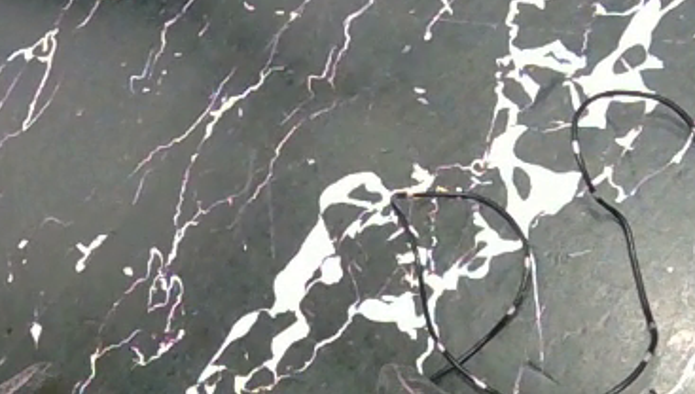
Q1. distance from camera to the spot at pixel (381, 148), in mm?
A1. Roughly 253 millimetres

Q2. Identify the one closer to the camera: the spot at pixel (29, 150) or the spot at pixel (574, 133).
A2. The spot at pixel (574, 133)

Q3. Ranking the spot at pixel (169, 105) and the spot at pixel (305, 283) by distance from the camera, which comes out farther?
A3. The spot at pixel (169, 105)

Q4. Find the real distance, not the image one, between the spot at pixel (40, 78) and the spot at pixel (116, 353). Report lengths in mm.
A4. Roughly 118 millimetres

Q5. How far does the spot at pixel (116, 353) lie from the point of view of this shot, in mm?
A5. Roughly 265 millimetres

Q6. how far apart the spot at pixel (574, 133) and the spot at pixel (381, 148)
Report lengths in mm.
A6. Roughly 55 millimetres

